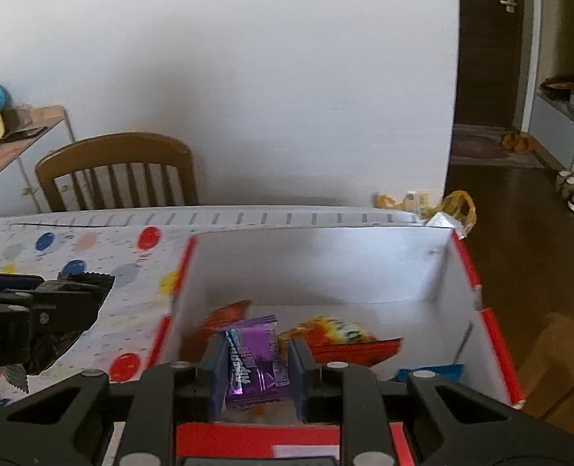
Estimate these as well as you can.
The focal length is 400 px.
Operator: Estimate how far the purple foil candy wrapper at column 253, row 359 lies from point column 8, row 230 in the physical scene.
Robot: 72.8 centimetres
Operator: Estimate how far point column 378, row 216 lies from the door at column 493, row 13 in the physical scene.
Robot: 255.5 centimetres
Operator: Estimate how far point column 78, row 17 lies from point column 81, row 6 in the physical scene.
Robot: 3.8 centimetres
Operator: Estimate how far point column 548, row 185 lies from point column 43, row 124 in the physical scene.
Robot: 259.3 centimetres
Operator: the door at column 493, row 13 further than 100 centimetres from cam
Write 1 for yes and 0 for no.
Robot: 1
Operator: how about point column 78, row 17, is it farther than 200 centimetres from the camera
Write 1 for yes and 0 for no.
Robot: 0
